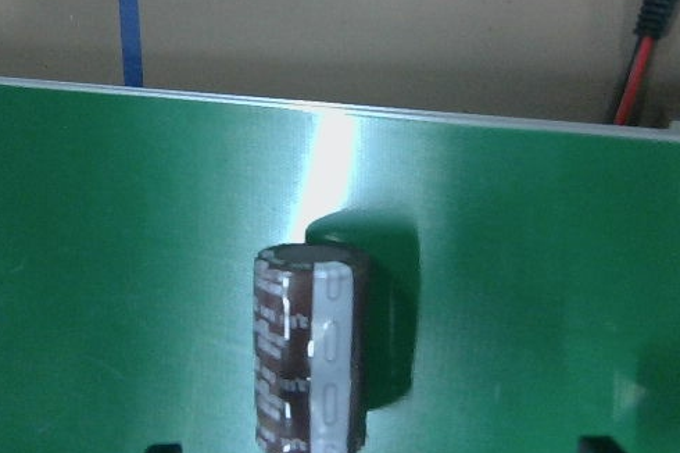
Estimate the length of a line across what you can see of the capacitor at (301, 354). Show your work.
Actual size: about 2.7 cm
Edge pixels: (256, 354), (360, 354)
Size in the image = 360 - 256 = 104 px
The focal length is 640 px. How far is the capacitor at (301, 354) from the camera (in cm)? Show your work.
Distance from the camera = focal length * actual size / size in the image = 640 * 2.7 / 104 = 16.6 cm
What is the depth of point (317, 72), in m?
0.24
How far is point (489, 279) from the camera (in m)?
0.16
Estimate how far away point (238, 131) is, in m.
0.18
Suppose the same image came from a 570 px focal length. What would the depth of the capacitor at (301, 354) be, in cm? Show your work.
Distance from the camera = focal length * actual size / size in the image = 570 * 2.7 / 104 = 14.8 cm
